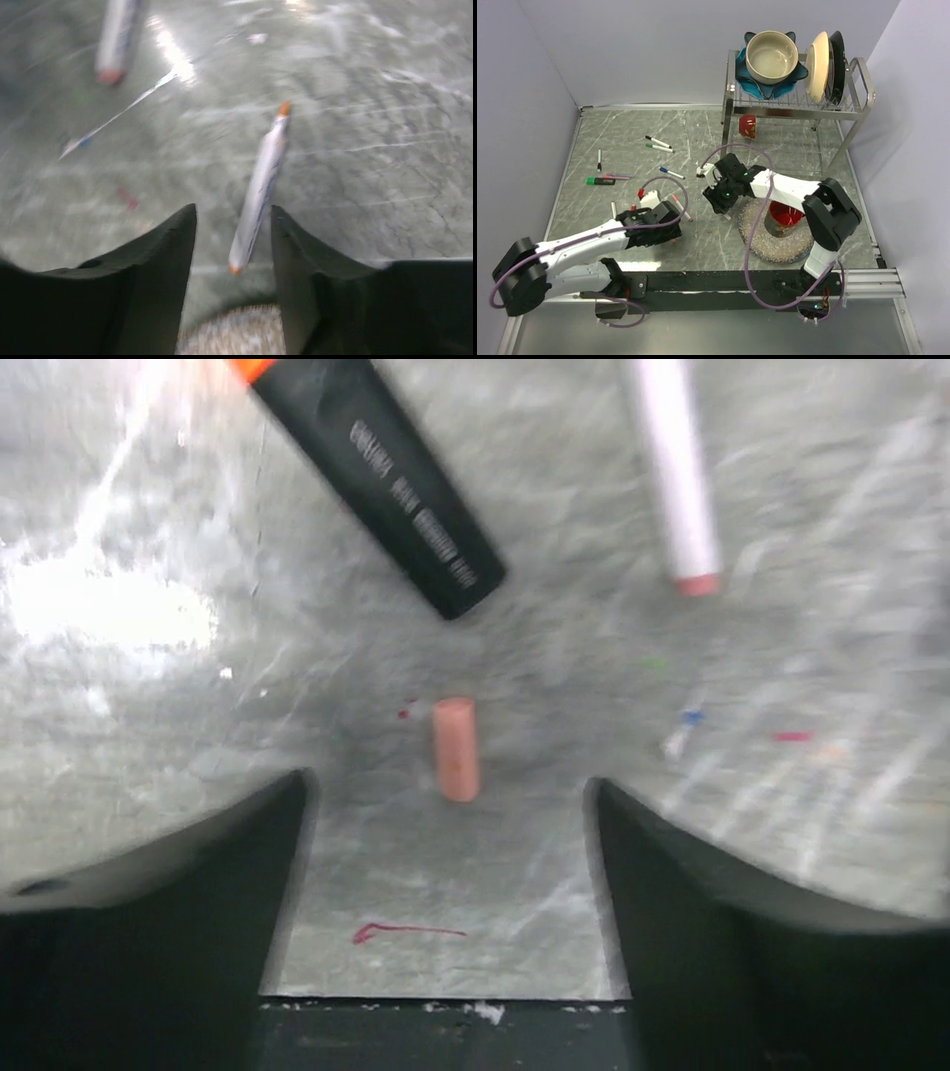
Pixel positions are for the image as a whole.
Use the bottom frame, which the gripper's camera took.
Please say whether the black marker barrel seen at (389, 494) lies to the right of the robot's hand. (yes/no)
no
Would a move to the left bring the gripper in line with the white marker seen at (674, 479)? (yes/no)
no
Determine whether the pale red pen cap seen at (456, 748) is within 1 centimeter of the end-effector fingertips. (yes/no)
no
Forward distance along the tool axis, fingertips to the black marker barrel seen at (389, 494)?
About 5.1 centimeters, forward only.
